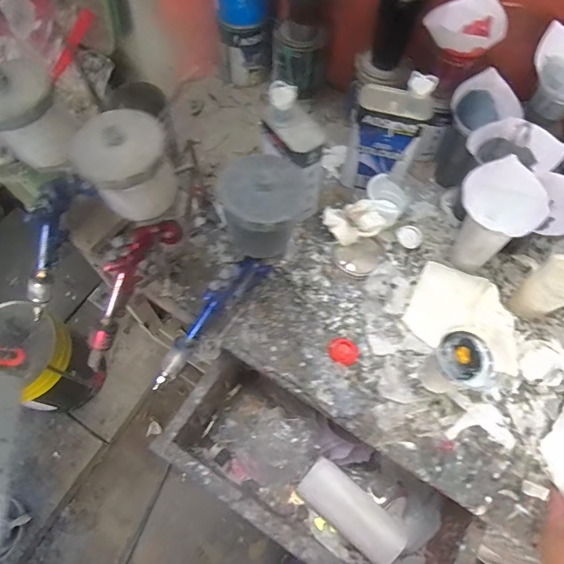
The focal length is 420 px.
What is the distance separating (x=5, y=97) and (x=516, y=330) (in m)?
0.797

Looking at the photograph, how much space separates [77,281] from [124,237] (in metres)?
1.126

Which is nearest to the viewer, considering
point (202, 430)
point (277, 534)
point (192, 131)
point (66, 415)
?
point (277, 534)

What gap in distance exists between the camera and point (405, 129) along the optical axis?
0.682 metres

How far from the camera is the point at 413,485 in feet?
2.521

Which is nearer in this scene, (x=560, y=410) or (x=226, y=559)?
(x=560, y=410)

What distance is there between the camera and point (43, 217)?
0.655 meters

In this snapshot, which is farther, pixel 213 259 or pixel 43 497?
pixel 43 497

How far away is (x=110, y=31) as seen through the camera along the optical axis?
116.6 cm

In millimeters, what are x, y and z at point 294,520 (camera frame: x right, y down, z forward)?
(22, 431, 756)

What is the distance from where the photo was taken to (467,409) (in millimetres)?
620

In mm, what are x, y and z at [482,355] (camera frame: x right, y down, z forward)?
(262, 96, 545)

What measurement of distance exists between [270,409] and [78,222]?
0.505 m

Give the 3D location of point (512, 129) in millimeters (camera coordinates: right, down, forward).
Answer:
(365, -242, 662)

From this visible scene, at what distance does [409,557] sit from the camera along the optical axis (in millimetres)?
717

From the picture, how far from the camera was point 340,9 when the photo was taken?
0.796 metres

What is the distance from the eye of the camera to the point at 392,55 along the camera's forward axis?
0.754m

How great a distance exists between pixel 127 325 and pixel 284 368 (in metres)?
1.010

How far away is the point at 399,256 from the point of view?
2.462ft

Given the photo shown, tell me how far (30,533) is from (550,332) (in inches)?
58.10

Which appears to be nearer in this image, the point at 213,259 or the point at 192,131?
the point at 213,259

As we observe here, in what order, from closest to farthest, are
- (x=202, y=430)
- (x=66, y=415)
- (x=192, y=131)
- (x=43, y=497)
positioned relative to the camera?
(x=202, y=430) → (x=192, y=131) → (x=43, y=497) → (x=66, y=415)

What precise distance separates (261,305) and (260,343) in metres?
0.065
